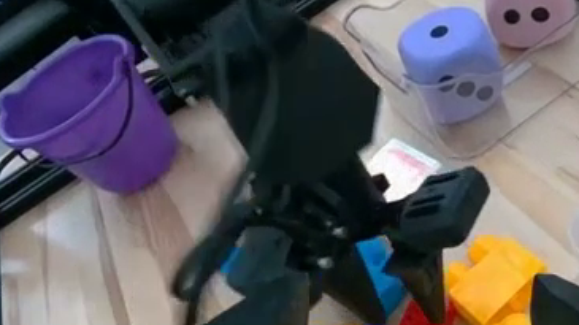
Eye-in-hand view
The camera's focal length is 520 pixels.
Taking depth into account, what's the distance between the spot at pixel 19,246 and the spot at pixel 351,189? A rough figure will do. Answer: ~558 millimeters
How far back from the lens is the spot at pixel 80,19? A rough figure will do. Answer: ~1054 millimeters
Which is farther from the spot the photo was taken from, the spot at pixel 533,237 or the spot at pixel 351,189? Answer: the spot at pixel 533,237
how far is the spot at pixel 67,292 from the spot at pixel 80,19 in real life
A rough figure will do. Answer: ~624 millimeters
